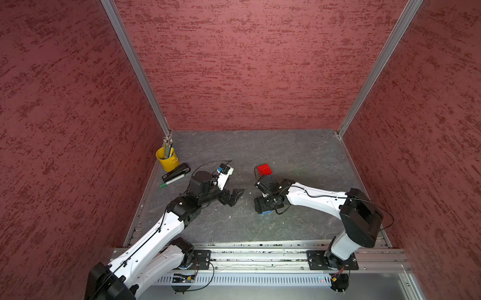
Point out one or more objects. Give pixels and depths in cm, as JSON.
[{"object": "pencils in cup", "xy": [168, 148], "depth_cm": 95.6}, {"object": "yellow pencil cup", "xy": [169, 164], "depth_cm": 98.2}, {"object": "aluminium front rail frame", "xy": [299, 270], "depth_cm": 75.2}]
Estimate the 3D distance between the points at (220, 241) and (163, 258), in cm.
27.4
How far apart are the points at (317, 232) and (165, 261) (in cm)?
63.5
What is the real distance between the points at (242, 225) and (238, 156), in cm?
40.7
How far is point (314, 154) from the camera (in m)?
1.122
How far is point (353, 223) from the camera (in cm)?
44.3
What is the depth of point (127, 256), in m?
0.430
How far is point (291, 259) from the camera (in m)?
0.770
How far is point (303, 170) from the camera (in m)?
1.043
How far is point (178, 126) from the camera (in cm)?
124.5
